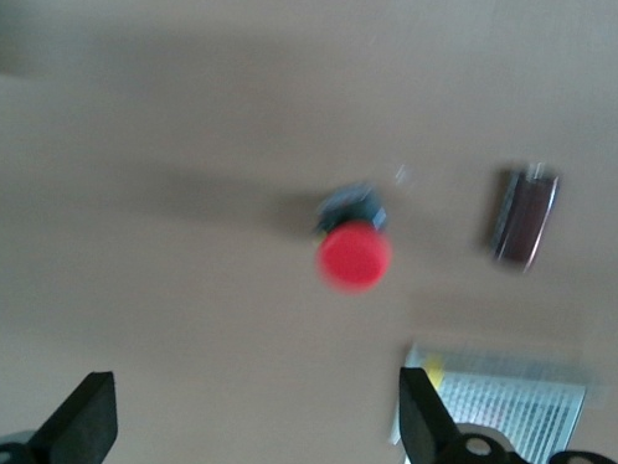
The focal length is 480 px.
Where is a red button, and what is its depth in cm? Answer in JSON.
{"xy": [354, 256], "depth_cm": 26.8}
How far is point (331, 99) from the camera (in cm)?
30.6
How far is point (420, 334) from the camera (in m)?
0.366
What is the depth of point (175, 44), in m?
0.302
